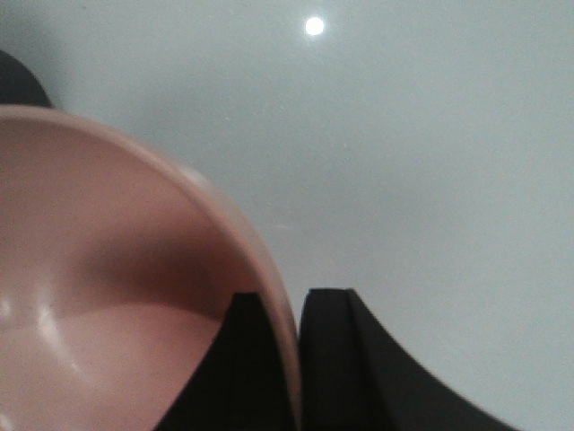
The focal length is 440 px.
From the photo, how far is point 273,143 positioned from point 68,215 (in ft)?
0.502

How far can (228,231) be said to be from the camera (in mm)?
250

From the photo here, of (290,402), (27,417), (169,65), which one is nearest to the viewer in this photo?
(290,402)

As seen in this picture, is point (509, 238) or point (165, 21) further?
point (165, 21)

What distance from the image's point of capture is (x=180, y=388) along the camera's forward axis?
0.153 m

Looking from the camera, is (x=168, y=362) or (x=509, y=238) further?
(x=509, y=238)

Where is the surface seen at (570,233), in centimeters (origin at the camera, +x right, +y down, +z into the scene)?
(15.9, 1.6, 24.8)

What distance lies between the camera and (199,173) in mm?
278

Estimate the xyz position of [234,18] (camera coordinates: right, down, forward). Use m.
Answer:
(-0.033, -0.123, 0.293)

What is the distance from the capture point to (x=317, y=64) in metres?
0.281

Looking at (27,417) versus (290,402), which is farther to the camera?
(27,417)

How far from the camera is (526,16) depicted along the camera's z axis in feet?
0.879

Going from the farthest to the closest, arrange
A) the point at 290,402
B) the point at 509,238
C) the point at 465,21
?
1. the point at 465,21
2. the point at 509,238
3. the point at 290,402

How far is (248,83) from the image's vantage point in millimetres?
285

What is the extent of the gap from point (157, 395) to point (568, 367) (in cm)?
21.5

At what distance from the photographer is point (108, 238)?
14.8 cm

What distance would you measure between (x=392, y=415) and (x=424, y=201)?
0.685 feet

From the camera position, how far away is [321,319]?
0.101m

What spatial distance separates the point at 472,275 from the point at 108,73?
0.860 ft

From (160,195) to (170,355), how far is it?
5.7 centimetres

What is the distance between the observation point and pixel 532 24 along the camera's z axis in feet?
0.875

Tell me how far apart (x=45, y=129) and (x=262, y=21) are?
0.206 m

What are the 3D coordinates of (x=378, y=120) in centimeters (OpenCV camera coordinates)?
(5.8, -5.2, 27.1)
